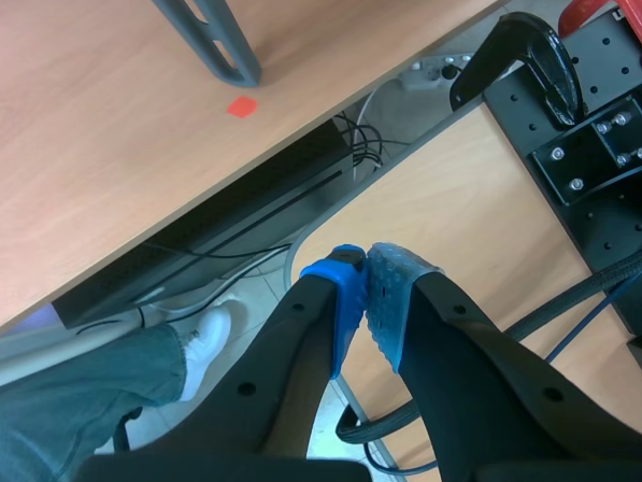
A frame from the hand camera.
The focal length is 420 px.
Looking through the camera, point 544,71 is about 34.8cm away.
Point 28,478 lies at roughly 64.6cm from the camera.
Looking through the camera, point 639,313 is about 35.1cm away.
